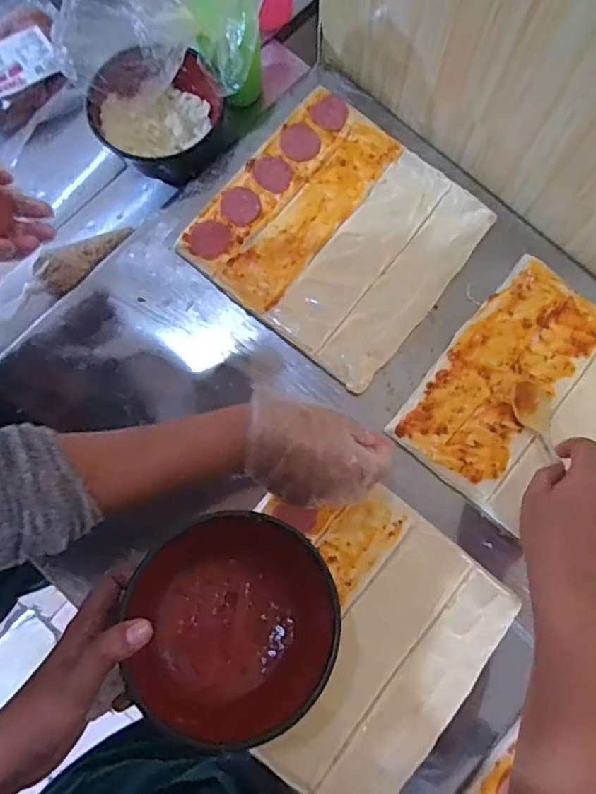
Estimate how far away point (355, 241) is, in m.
0.578
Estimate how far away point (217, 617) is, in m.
0.362
